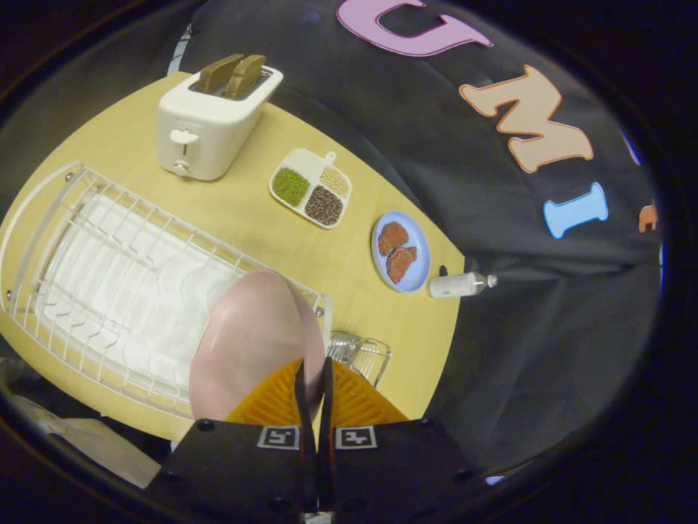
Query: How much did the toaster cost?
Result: The photo can't show what the toaster cost, so I can't tell.
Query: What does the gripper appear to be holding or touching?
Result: It appears to be holding a pale pink plate or dish.
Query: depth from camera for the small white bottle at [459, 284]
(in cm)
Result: Roughly 54.1 centimetres
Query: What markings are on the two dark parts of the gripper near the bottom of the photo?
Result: Each one has a small black and white square marker on it.
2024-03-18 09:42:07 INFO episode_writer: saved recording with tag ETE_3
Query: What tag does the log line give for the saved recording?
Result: The log line gives the tag ETE_3.
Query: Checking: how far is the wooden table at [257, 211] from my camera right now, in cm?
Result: Roughly 38.6 centimetres
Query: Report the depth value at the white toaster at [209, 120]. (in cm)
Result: Roughly 19.8 centimetres
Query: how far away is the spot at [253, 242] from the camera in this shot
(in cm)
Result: Roughly 37.4 centimetres
